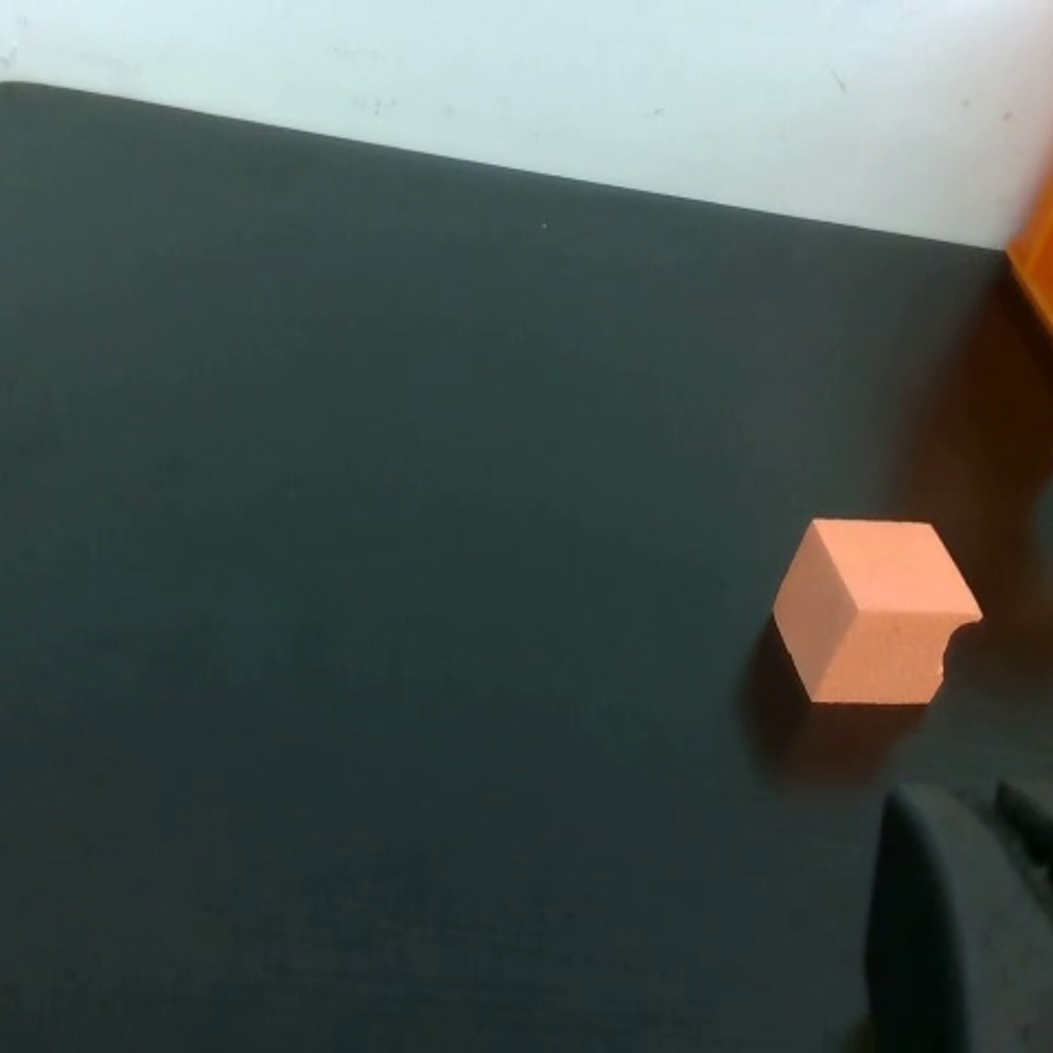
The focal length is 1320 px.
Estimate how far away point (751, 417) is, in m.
0.49
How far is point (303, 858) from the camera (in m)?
0.32
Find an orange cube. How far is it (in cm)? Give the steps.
Position in the image: (876, 597)
Opposite edges: (775, 612), (979, 612)
Span in pixels = 979 - 775 = 204 px
True span ≈ 5.9 cm
Distance = focal length × true span / span in pixels = 1320 × 5.9 / 204 = 38.2 cm
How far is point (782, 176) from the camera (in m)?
0.61
